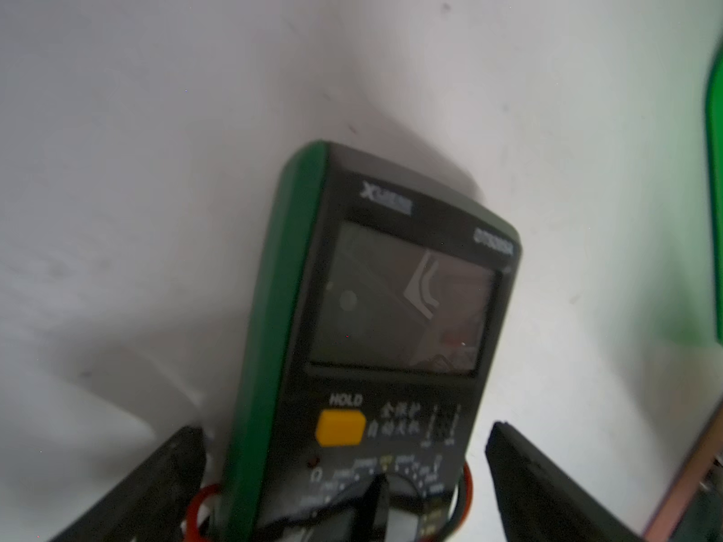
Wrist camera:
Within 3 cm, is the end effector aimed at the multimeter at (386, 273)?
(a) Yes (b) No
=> (b) No
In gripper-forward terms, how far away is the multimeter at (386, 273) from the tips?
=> 0.4 in.
